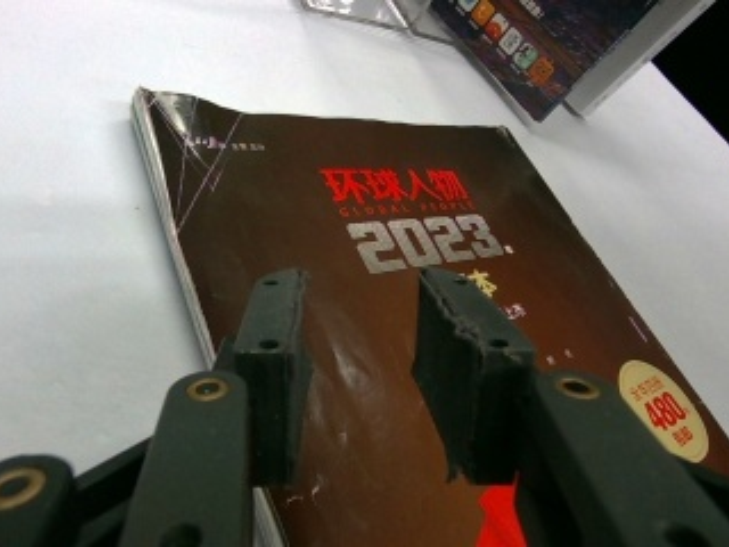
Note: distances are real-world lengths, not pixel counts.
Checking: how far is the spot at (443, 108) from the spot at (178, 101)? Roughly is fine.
The distance is about 16 centimeters.
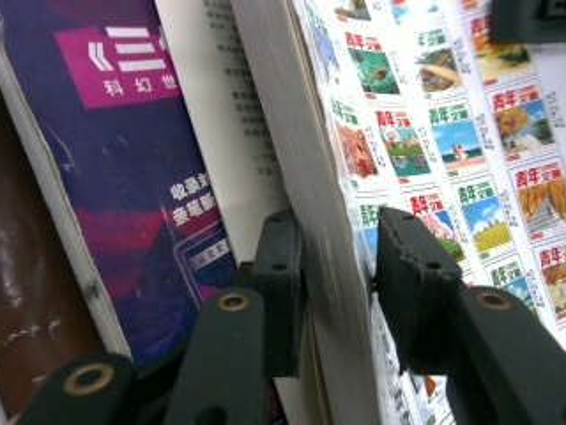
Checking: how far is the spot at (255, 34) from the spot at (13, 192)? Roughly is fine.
The distance is about 8 centimeters.
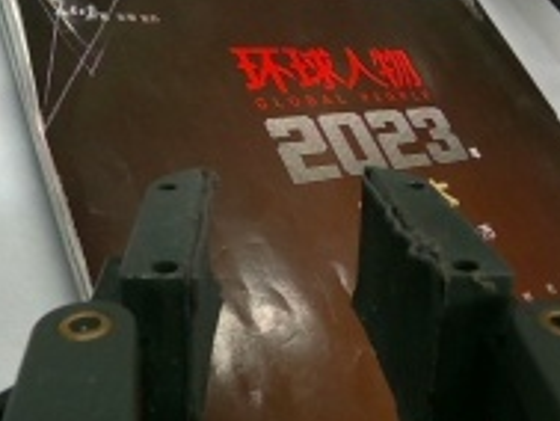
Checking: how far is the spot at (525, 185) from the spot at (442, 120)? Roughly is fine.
The distance is about 4 centimeters.
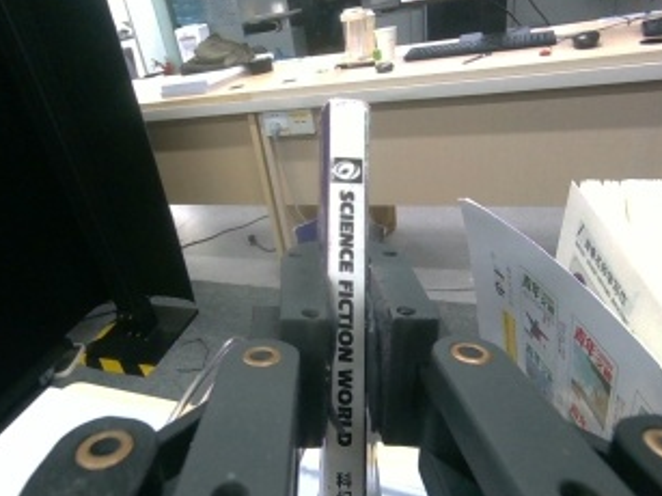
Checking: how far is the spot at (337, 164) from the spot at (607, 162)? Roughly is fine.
The distance is about 145 centimeters.
